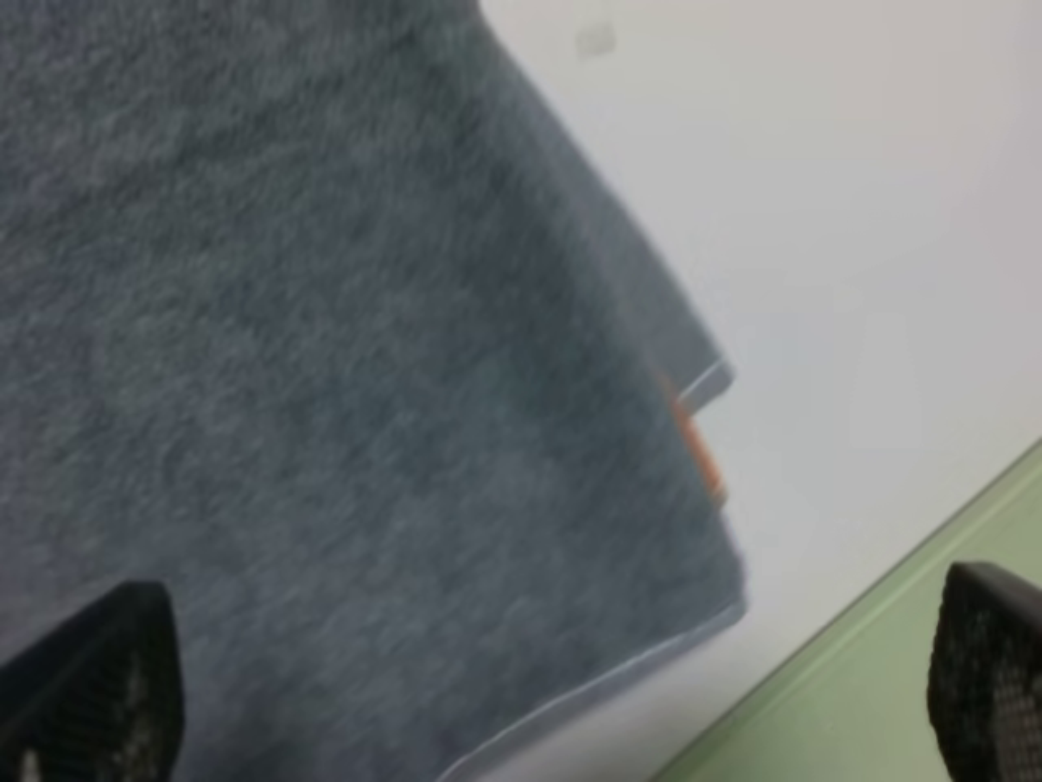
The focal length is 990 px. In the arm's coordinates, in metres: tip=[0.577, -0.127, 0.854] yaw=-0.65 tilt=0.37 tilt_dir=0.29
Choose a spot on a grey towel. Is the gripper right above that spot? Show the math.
Grey towel: at (328, 383)
Going straight down, the gripper lands at: (420, 485)
Gap right in the image ≈ -0.019 m
Gap up in the image ≈ 0.022 m
Image right, in the arm's axes = (cos(yaw), sin(yaw)) = (cos(-0.65), sin(-0.65)) = (0.796, -0.605)
Image up, in the arm's axes = (-sin(yaw), cos(yaw)) = (0.605, 0.796)
Move = gap right × image right + gap up × image up = -0.019 × (0.796, -0.605) + 0.022 × (0.605, 0.796) = (-0.002, 0.029) m
Target = tip + move = (0.577, -0.127) + (-0.002, 0.029) = (0.575, -0.098) m
Length of the move = √((-0.002)² + 0.029²) = 0.029 m
Lined up (within 0.02 m)? 0.029 ≥ 0.02, so no
